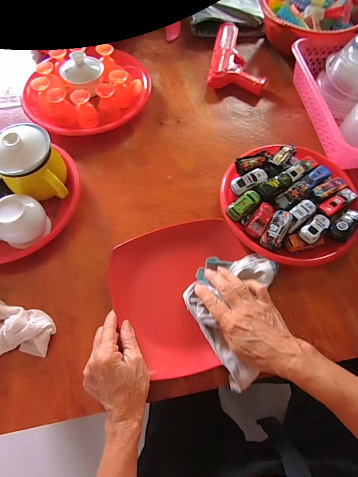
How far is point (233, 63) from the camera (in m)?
0.597
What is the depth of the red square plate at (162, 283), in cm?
40.0
